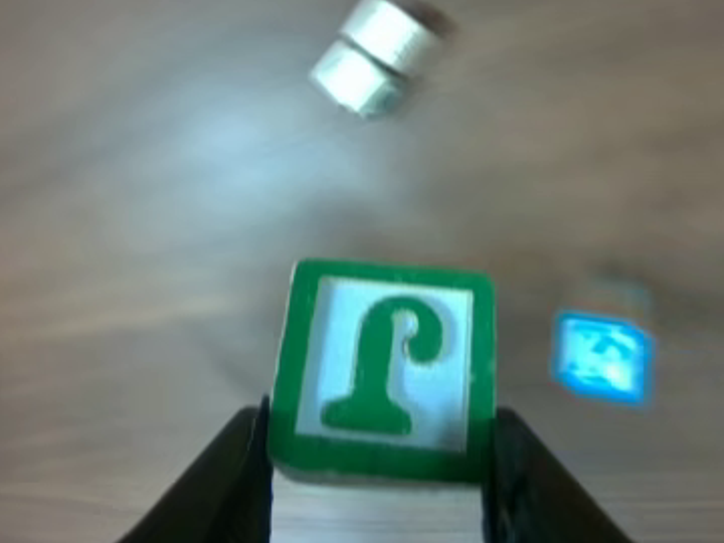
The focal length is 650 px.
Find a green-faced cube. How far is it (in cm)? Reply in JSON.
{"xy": [383, 381], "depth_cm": 9.3}
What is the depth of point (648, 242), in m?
0.365
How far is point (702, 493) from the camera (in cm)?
35.8
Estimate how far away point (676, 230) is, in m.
0.360
